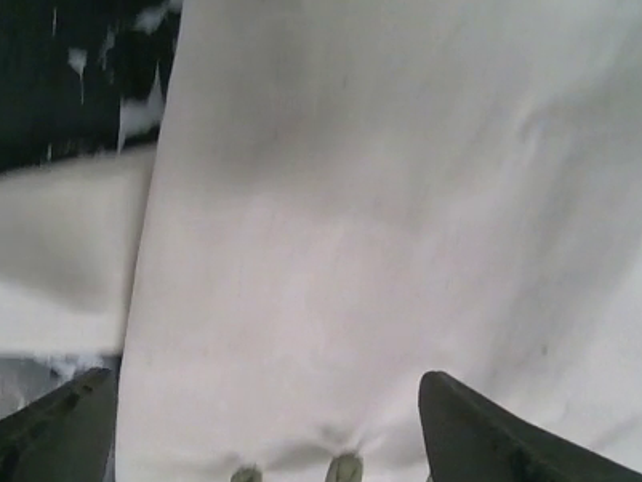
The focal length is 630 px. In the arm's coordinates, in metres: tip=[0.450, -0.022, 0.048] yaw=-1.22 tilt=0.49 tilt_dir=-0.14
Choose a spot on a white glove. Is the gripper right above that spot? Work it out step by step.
White glove: at (429, 114)
Where the gripper would land: (243, 328)
Offset right in the picture ≈ 0.048 m
Offset up in the picture ≈ 0.057 m
Picture right, in the arm's axes = (cos(yaw), sin(yaw)) = (cos(-1.22), sin(-1.22)) = (0.344, -0.939)
Picture up, in the arm's axes = (-sin(yaw), cos(yaw)) = (0.939, 0.344)
Move = offset right × picture right + offset up × picture up = 0.048 × (0.344, -0.939) + 0.057 × (0.939, 0.344) = (0.070, -0.025) m
Goal = tip + move = (0.450, -0.022) + (0.070, -0.025) = (0.520, -0.047) m
Length of the move = √(0.070² + (-0.025)²) = 0.074 m
Lined up (within 0.02 m)? 0.074 ≥ 0.02, so no
